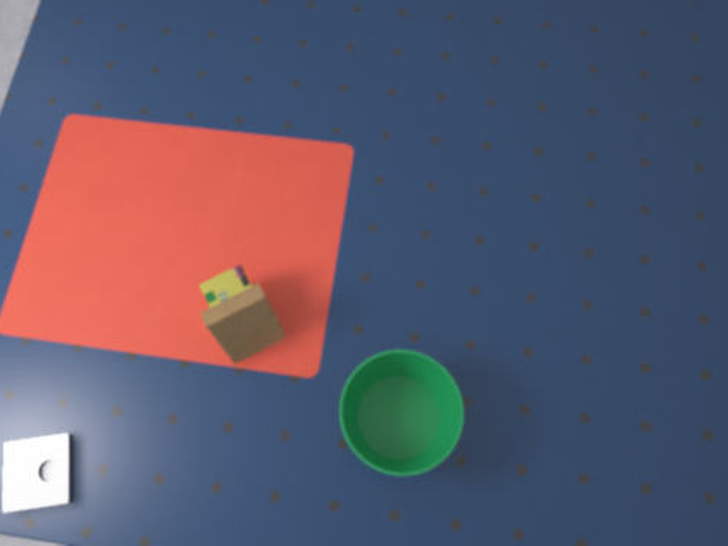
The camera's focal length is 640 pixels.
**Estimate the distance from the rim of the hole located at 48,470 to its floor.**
0.9 centimetres.

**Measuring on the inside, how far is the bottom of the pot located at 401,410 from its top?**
5.2 centimetres.

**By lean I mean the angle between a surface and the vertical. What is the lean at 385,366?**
15°.

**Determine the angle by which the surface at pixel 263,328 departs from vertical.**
15°.

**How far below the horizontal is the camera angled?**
71°.

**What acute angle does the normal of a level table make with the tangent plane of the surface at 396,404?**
90°.

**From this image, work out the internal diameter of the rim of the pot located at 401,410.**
10.4 centimetres.

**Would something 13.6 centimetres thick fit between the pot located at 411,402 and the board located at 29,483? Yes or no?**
Yes.

